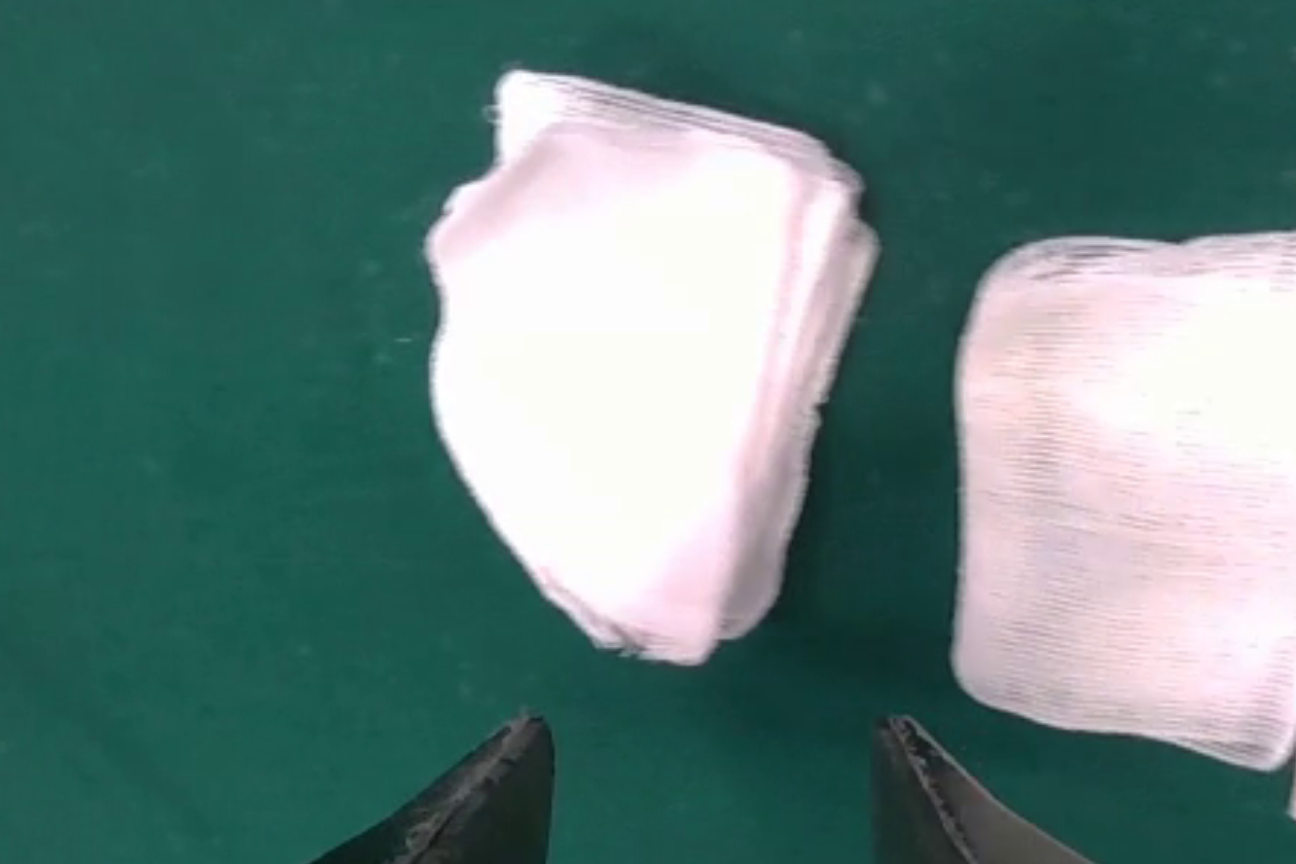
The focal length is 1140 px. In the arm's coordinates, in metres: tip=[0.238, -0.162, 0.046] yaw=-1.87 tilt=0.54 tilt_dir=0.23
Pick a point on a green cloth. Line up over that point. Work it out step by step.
Green cloth: pixel (176, 599)
Spot straight below the gripper: (780, 633)
Offset right in the image ~ -0.118 m
Offset up in the image ~ -0.011 m (measured in the arm's xy plane; from this camera angle, the point appears above the landing spot)
Image right, in the arm's axes = (cos(yaw), sin(yaw)) = (cos(-1.87), sin(-1.87)) = (-0.295, -0.956)
Image up, in the arm's axes = (-sin(yaw), cos(yaw)) = (0.956, -0.295)
Move = offset right * image right + offset up * image up = -0.118 * (-0.295, -0.956) + (-0.011) * (0.956, -0.295) = (0.024, 0.116) m
Target = tip + move = (0.238, -0.162) + (0.024, 0.116) = (0.262, -0.046) m
Distance to move = sqrt(0.024**2 + 0.116**2) = 0.118 m
Lined up to begin with (within 0.02 m)? 0.118 >= 0.02, so no
